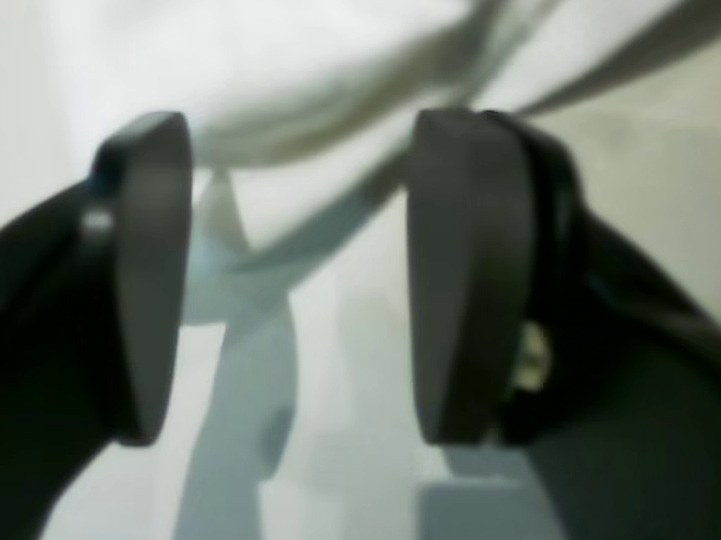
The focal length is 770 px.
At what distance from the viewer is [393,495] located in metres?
0.147

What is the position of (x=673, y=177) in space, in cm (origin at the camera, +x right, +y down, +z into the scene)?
(6.0, -1.8, 15.1)

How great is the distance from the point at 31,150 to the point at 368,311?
0.076 meters

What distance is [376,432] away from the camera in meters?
0.147

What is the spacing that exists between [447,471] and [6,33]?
12.5 cm

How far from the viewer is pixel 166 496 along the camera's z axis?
149 millimetres

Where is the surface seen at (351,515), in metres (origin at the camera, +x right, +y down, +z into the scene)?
(-0.002, 0.045, 0.147)

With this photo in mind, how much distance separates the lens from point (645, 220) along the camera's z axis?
0.151 meters

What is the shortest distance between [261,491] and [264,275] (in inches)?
1.60

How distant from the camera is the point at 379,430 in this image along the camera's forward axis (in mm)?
147

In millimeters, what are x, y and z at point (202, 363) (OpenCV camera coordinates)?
(-31, 18, 151)

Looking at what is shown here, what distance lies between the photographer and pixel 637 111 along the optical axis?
0.499ft

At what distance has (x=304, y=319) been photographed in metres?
0.149

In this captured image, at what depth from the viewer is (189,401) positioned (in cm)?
15.0

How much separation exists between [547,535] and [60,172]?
0.384ft

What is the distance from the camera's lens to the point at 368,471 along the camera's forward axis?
0.147 metres
